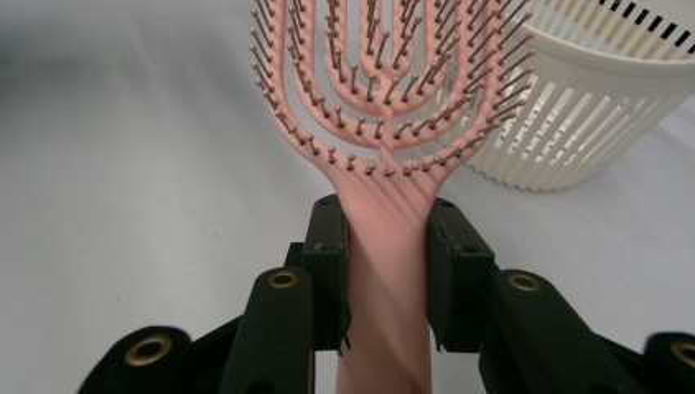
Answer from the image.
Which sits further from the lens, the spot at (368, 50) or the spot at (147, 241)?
Farther: the spot at (147, 241)
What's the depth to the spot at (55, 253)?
19.9 centimeters from the camera.
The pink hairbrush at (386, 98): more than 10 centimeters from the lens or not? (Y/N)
N
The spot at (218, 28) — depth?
Depth: 32.0 centimeters.
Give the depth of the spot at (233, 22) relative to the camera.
I'd say 32.7 centimeters.
